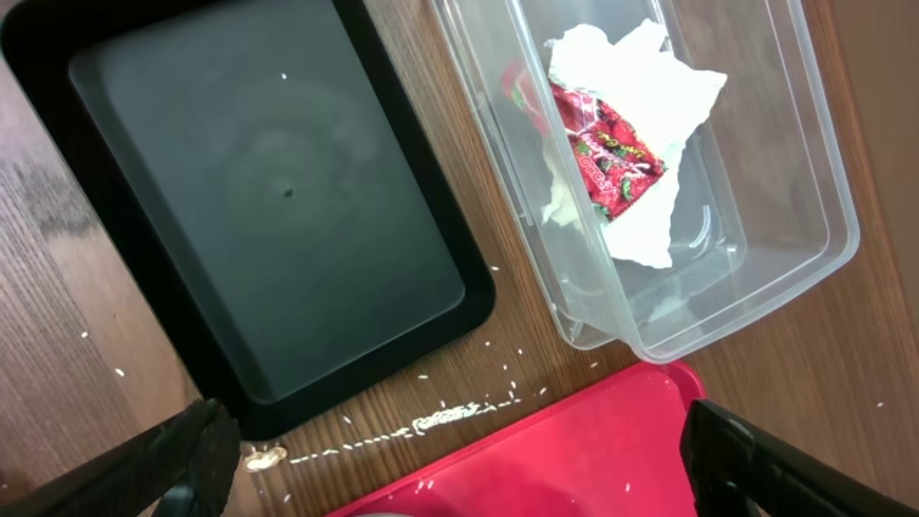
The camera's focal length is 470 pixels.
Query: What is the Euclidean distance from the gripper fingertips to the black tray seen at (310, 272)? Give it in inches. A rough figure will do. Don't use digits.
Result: Ten inches
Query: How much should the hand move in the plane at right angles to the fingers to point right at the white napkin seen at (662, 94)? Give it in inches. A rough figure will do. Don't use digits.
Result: Right by six inches, up by one inch
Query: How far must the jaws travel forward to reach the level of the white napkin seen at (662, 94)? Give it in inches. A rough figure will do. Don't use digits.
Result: Eleven inches
